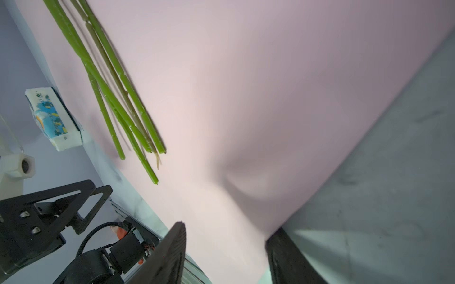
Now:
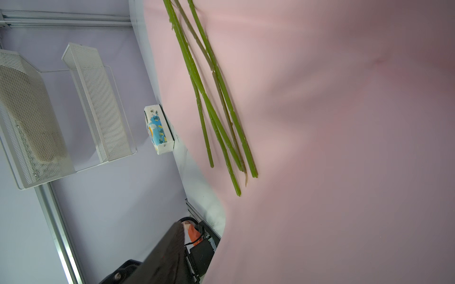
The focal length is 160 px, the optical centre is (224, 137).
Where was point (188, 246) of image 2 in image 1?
[108, 247]
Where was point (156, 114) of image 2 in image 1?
[46, 99]
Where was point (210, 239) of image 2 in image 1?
[135, 231]
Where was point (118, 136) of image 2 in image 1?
out of view
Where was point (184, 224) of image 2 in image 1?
[111, 228]
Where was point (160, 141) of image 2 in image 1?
[56, 133]
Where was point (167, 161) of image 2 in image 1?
[80, 160]
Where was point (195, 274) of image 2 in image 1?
[116, 272]
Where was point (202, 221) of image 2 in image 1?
[130, 218]
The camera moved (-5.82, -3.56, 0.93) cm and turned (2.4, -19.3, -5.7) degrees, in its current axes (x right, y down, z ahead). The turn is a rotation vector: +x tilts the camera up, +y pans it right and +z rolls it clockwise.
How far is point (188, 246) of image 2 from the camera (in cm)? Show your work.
In image 1: (108, 247)
Lens distortion: small, but non-square pixels can throw off triangulation
Estimated depth: about 39.4 cm
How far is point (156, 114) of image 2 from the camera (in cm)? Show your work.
In image 1: (46, 99)
Lens distortion: small
With the camera's turn undone = (46, 99) rotated by (-2.4, 19.3, 5.7) degrees = (140, 103)
Disparity in x = 140 - 156 = -16 px
Pixels from centre = 140 - 224 = -84 px
Depth = (focal length * move right - pixels from centre * move ahead) / disparity = (160 * (-5.82) - (-84) * 0.93) / (-16) = (-931.2 - (-78.12)) / (-16) = -853.08 / (-16) = 53.3 cm
